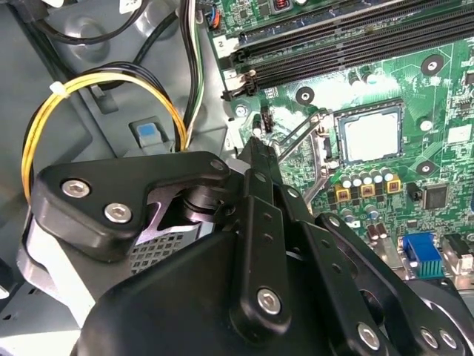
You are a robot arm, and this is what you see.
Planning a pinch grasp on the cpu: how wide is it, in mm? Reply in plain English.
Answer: Something like 40 millimeters.
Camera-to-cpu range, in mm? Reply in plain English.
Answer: 196 millimeters, roughly.
